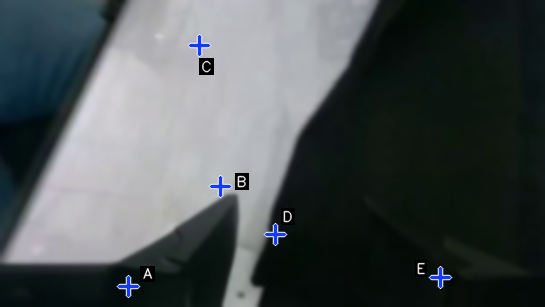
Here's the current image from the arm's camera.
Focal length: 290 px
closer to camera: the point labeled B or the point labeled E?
the point labeled E
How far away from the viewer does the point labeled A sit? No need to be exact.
approx. 37mm
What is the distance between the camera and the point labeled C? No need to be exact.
approx. 173mm
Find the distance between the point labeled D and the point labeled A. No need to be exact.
approx. 93mm
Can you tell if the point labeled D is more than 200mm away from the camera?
no
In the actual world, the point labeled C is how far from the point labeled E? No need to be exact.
approx. 165mm
